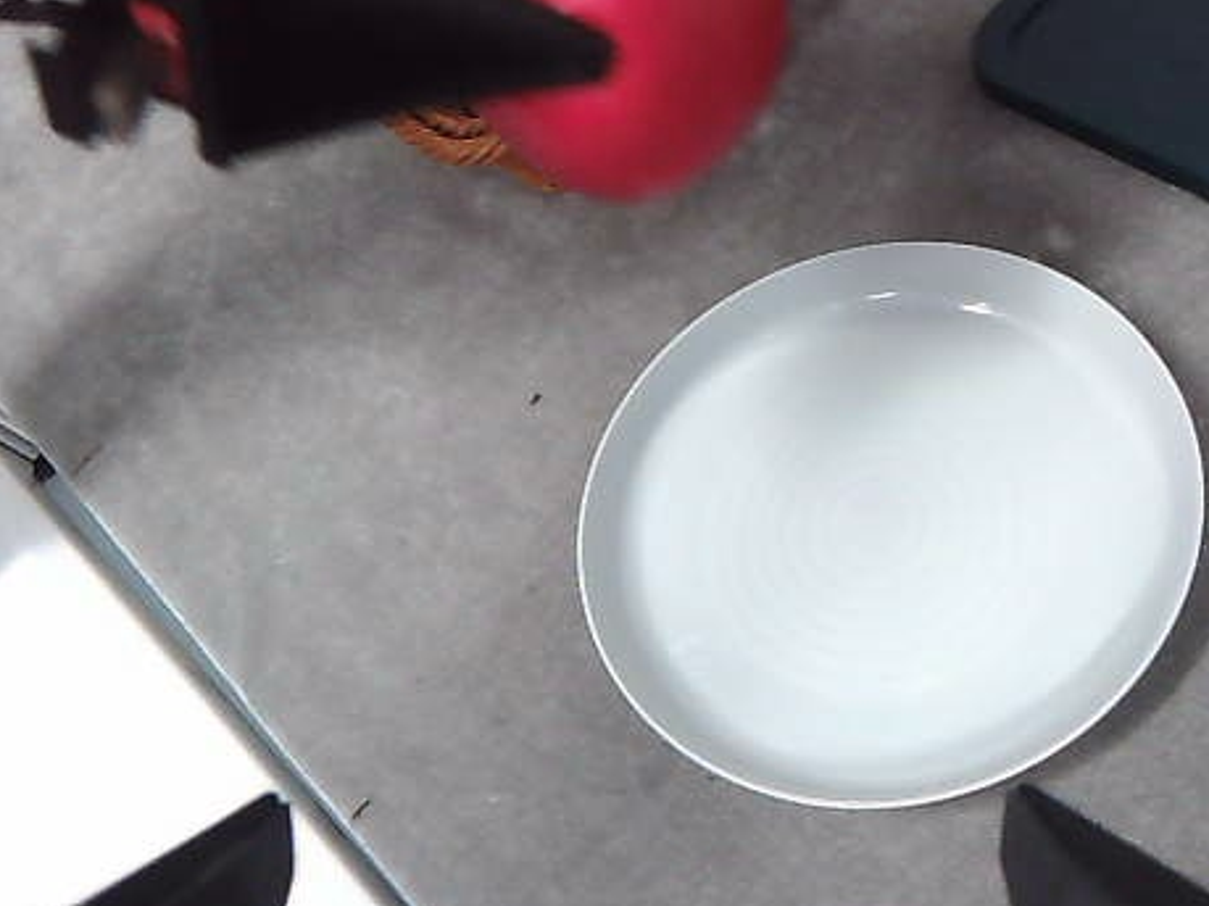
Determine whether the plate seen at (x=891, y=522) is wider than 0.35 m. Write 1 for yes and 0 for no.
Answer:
0
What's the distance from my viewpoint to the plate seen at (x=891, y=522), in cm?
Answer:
36.7 cm
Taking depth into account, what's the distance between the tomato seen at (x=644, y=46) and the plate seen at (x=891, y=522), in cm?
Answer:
16.7 cm
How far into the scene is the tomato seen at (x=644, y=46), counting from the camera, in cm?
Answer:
25.8 cm
